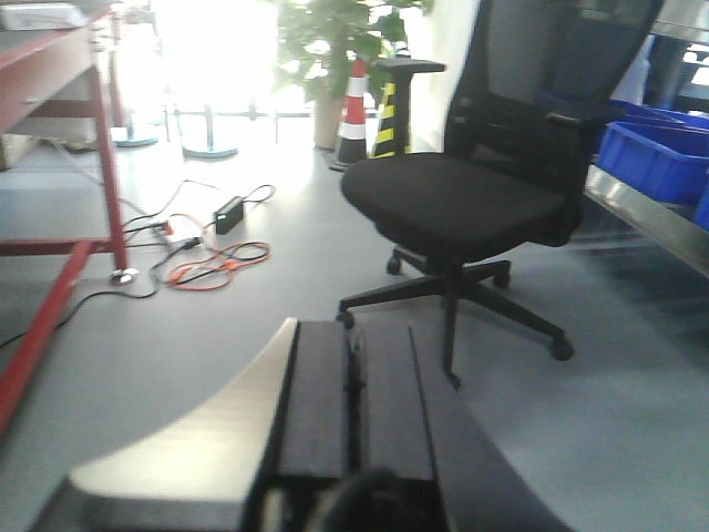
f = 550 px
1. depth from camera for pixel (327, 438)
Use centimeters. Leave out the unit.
8.1
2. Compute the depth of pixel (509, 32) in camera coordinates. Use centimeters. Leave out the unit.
163.7
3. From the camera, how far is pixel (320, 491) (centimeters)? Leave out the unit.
7.4
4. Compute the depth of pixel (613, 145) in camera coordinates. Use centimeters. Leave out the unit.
175.4
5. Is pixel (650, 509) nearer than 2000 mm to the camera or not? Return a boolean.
true
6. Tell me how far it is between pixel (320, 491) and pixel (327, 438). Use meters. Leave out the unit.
0.008
